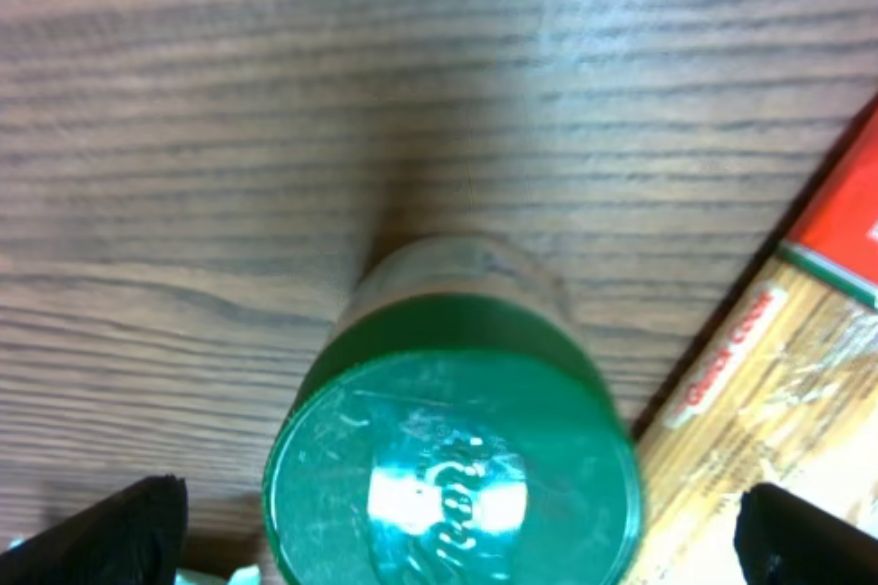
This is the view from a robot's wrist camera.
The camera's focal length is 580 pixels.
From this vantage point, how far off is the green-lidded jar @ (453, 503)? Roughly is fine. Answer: 10 cm
